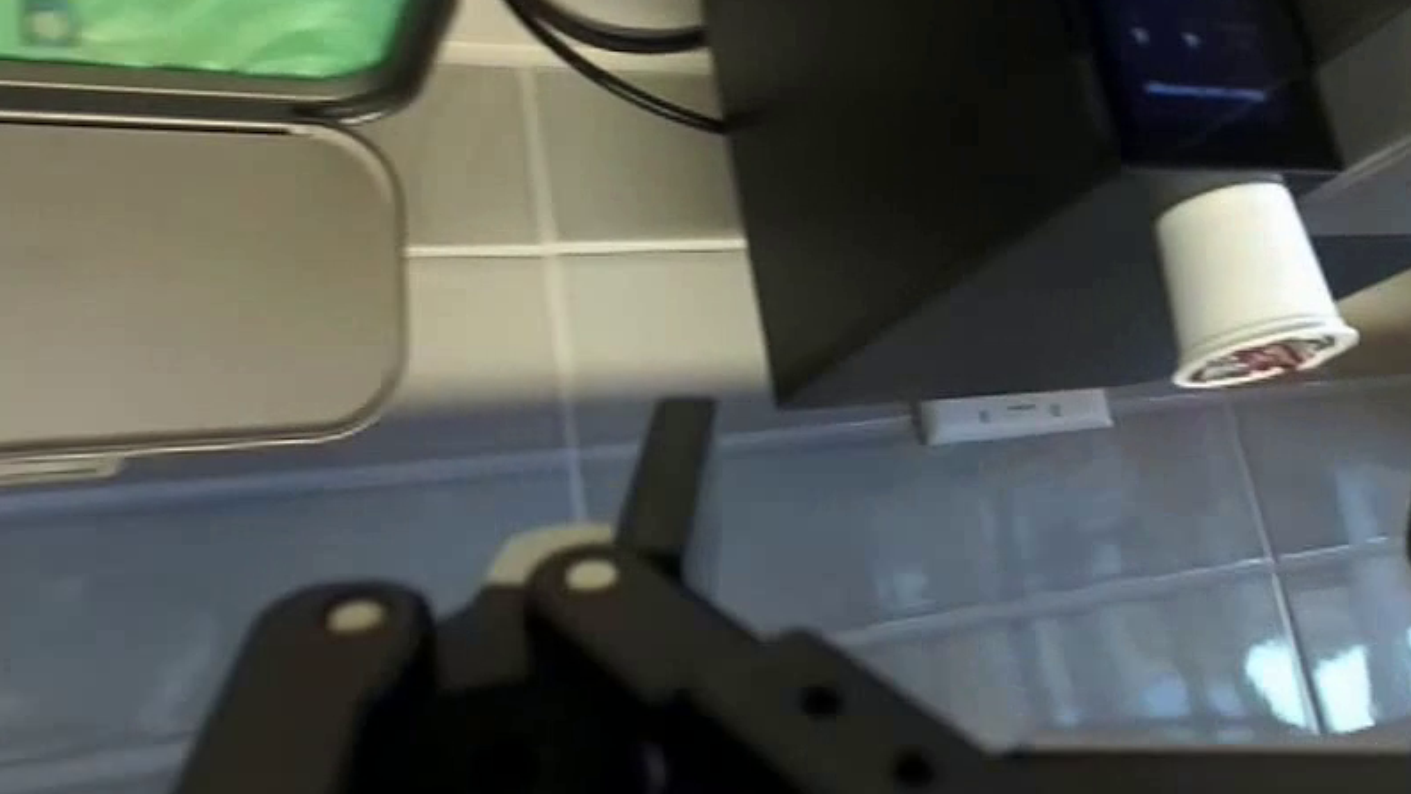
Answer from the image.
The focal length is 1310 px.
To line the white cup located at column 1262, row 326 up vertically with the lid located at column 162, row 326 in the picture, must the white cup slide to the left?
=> Yes.
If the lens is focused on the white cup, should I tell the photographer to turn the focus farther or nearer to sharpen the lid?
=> Farther.
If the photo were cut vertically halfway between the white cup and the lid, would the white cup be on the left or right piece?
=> Right.
